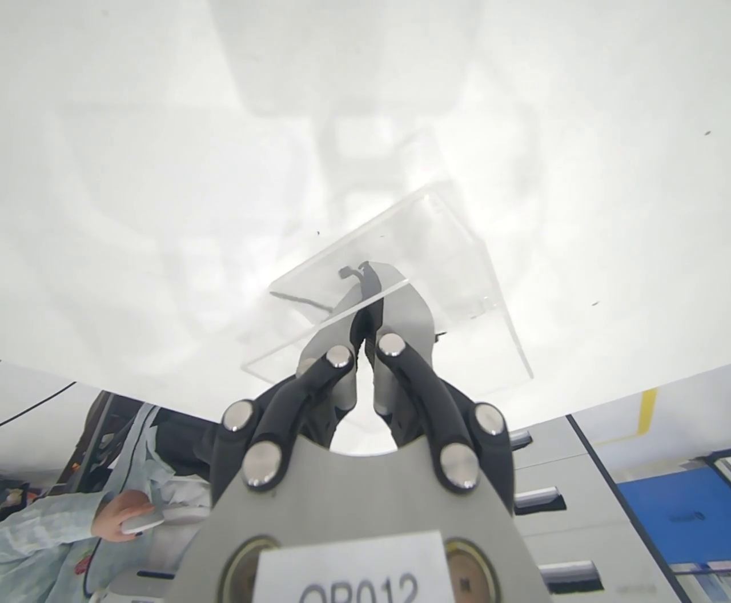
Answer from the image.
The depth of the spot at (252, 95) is 3 in.
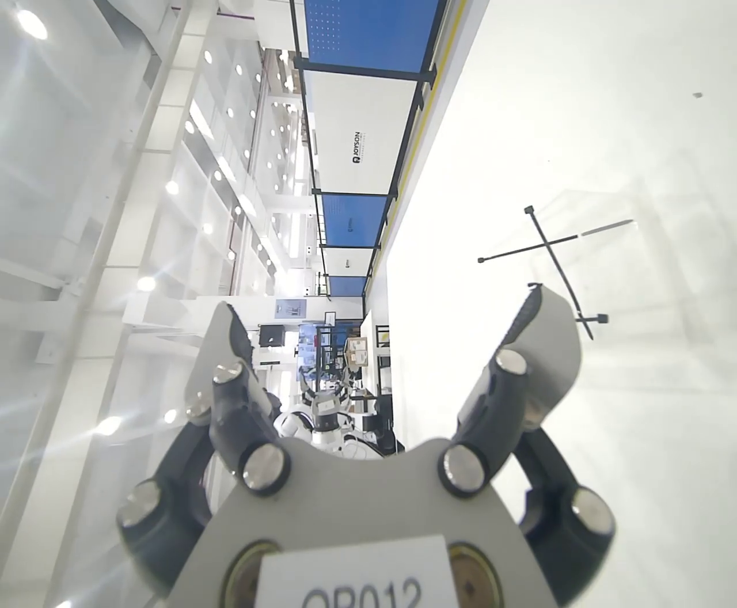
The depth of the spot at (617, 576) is 6 in.
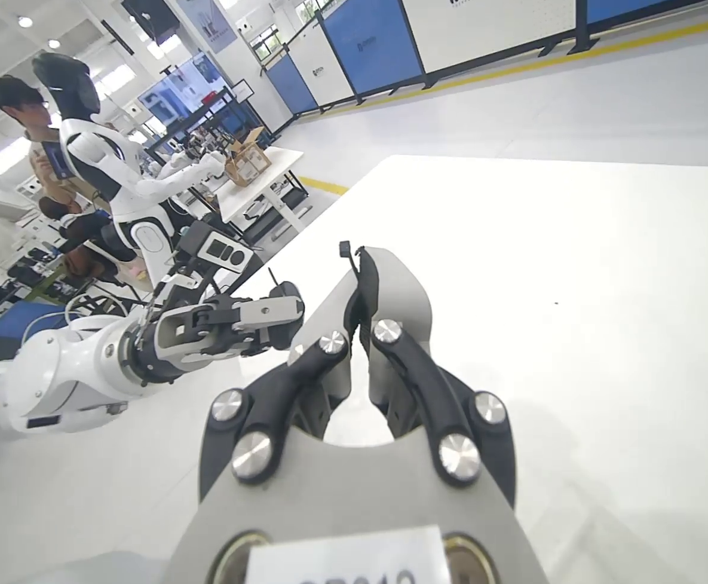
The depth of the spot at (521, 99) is 63 in.
